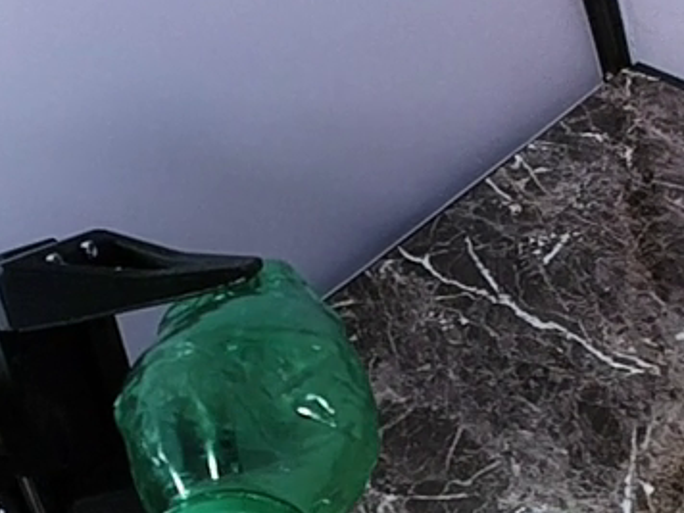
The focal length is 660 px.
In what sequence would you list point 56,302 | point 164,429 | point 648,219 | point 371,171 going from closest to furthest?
point 164,429, point 56,302, point 648,219, point 371,171

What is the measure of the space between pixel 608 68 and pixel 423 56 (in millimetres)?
270

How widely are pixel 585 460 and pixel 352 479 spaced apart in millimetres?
356

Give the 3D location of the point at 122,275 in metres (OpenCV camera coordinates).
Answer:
(-0.063, 0.005, 0.182)

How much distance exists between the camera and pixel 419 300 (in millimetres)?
604

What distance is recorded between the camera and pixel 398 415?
52.7 cm

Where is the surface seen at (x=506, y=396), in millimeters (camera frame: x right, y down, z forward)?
(130, 108, 499)

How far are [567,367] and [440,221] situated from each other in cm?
22.3

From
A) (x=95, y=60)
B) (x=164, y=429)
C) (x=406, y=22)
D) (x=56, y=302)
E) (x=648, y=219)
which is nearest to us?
(x=164, y=429)

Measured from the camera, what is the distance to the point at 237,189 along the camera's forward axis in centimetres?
60.3

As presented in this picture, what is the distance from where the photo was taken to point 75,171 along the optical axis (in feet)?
1.718

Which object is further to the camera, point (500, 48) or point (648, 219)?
point (500, 48)

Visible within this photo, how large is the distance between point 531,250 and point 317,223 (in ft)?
0.696

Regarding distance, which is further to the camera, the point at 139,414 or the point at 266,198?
the point at 266,198

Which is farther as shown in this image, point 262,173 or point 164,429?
point 262,173

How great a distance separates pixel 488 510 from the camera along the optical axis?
1.445 ft

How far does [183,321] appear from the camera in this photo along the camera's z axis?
6.57 inches

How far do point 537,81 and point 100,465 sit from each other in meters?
0.650

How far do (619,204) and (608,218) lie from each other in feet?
0.065

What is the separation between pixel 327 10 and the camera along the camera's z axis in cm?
56.4

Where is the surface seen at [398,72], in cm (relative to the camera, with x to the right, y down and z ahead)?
(5.8, -17.9, 62.6)

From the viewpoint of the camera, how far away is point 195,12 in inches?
20.11

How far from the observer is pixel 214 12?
51.8cm
